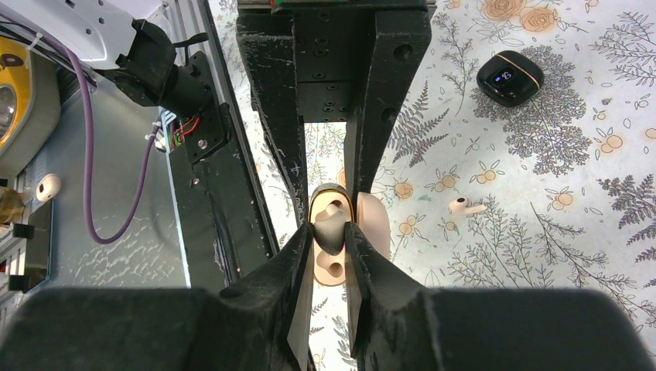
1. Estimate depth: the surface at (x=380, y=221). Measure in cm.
I'd estimate 15.5 centimeters.
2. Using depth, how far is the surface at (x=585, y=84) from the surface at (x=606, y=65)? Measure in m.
Roughly 0.023 meters.
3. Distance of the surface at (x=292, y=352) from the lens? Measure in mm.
73 millimeters.
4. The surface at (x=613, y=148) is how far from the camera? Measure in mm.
Depth: 269 millimeters.
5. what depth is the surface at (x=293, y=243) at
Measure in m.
I'd estimate 0.114 meters.
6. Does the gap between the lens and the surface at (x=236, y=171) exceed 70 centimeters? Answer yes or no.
no
